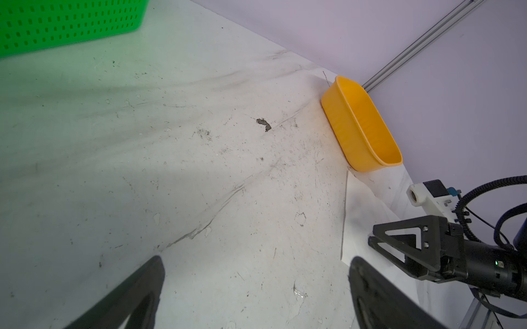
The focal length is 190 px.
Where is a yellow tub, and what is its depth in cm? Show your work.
Position in the image: (366, 142)
Edge pixels: (334, 83), (380, 168)
Span in pixels = √((380 − 334)² + (168 − 83)²) = 97 px
Real span ≈ 21.3 cm
Distance = focal length × real span / span in pixels = 190 × 21.3 / 97 = 41.7 cm
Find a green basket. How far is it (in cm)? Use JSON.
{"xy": [41, 24], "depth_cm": 17.6}
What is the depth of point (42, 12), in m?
0.17
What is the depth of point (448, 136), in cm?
59.9
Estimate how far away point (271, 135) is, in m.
0.34
